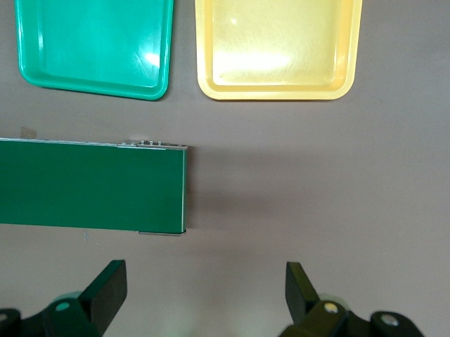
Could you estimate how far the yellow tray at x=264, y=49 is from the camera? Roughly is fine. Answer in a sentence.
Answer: Along the camera's viewing axis, the yellow tray is 47 cm out.
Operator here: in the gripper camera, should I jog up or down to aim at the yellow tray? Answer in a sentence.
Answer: The gripper, to aim squarely at the yellow tray, must move in the image up.
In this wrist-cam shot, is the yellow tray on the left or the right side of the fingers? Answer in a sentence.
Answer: Relative to the gripper, the yellow tray is on the right.
